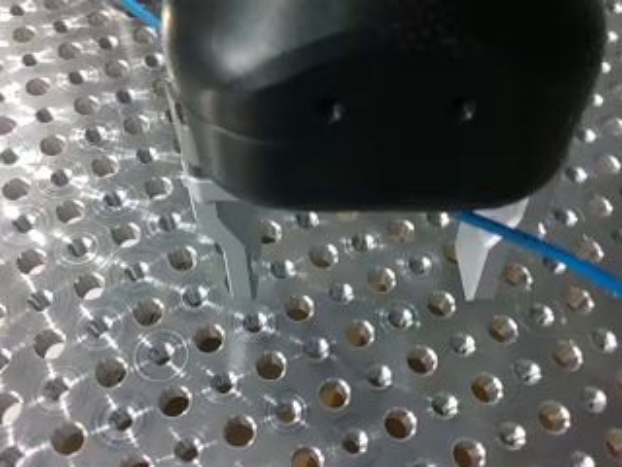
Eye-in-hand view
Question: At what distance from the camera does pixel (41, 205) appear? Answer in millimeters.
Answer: 194 millimeters

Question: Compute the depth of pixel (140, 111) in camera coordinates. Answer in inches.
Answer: 8.5 inches

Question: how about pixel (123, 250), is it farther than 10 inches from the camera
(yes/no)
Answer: no

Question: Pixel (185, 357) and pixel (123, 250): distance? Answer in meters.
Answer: 0.042 meters

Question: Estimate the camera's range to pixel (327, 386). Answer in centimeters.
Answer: 17.0 centimeters

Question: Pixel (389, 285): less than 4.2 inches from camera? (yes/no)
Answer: no

